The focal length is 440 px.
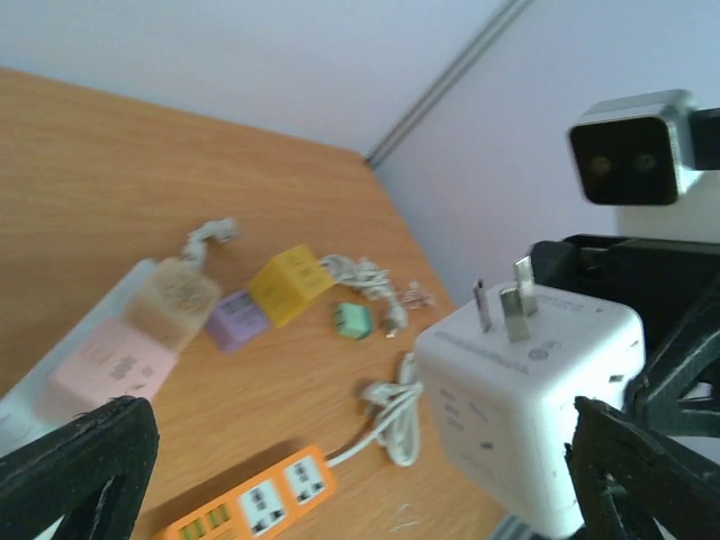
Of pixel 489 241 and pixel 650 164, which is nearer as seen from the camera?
pixel 650 164

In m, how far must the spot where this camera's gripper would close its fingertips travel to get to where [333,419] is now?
0.422

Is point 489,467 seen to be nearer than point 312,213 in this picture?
Yes

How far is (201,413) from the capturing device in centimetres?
40.3

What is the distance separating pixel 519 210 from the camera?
0.803 m

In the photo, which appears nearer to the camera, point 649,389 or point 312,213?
point 649,389

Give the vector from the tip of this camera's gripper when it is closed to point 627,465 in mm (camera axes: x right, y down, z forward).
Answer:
(45, -1, -22)

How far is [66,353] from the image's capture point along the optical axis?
332mm

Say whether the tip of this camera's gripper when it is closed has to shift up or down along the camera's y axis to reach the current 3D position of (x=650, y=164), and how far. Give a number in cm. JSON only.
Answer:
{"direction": "up", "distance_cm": 7.5}

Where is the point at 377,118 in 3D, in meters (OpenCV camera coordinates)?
(0.043, -0.304, 0.902)

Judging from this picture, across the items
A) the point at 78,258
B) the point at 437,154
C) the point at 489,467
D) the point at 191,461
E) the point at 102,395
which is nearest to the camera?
the point at 489,467

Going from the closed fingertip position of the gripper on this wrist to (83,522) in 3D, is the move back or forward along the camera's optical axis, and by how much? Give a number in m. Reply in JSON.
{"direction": "back", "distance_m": 0.017}

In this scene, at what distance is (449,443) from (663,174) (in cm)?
13.5

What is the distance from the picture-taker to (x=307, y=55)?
2.239ft

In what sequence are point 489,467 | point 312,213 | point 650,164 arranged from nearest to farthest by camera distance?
1. point 489,467
2. point 650,164
3. point 312,213

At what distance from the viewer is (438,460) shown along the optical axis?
56.0cm

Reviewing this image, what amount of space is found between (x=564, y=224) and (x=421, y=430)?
1.430 feet

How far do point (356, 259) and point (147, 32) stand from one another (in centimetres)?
41.5

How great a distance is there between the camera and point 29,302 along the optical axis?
1.199 feet

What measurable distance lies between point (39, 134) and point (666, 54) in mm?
846

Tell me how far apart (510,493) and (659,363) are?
6.1 centimetres

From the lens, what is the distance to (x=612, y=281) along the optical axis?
19.7 cm

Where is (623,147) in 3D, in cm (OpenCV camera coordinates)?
(10.9, -4.8, 17.8)

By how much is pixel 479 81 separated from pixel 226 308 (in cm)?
67.0

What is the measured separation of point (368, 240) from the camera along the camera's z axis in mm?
773

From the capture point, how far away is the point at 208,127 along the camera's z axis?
2.198 feet

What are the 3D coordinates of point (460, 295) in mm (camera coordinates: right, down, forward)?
(208, 57, 880)
